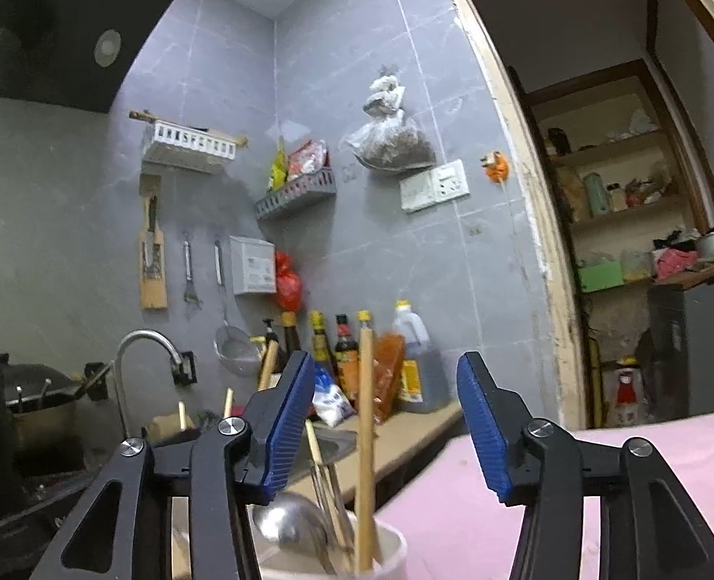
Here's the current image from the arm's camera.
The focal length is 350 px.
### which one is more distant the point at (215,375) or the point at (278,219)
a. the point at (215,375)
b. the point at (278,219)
b. the point at (278,219)

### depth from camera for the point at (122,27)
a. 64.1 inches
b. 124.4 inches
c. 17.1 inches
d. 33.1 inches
c. 17.1 inches

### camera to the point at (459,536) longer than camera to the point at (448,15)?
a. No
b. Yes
a. No

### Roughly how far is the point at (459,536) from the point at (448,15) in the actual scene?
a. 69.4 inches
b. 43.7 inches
b. 43.7 inches

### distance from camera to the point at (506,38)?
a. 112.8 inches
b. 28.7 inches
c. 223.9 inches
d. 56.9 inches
d. 56.9 inches

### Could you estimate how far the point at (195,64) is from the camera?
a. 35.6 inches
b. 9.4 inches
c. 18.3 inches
a. 35.6 inches

